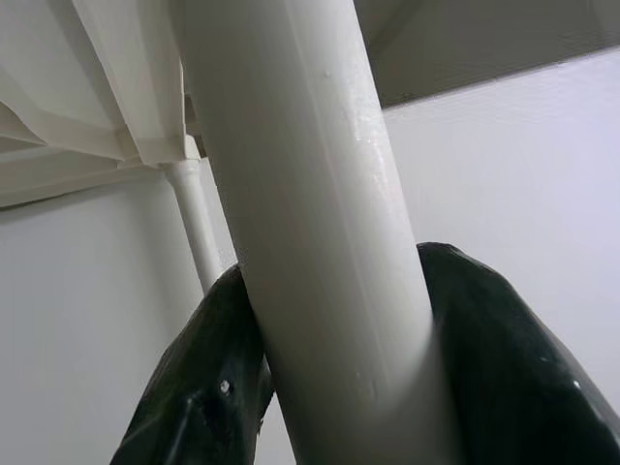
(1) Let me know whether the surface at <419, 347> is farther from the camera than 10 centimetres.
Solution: no
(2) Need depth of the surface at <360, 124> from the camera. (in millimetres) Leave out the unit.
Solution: 64
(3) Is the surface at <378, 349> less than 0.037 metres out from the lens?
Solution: no
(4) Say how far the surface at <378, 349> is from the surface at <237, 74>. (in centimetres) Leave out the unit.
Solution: 4.9
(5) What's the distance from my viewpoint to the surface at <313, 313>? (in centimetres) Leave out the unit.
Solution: 6.3
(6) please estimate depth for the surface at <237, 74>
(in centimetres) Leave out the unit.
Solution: 6.2
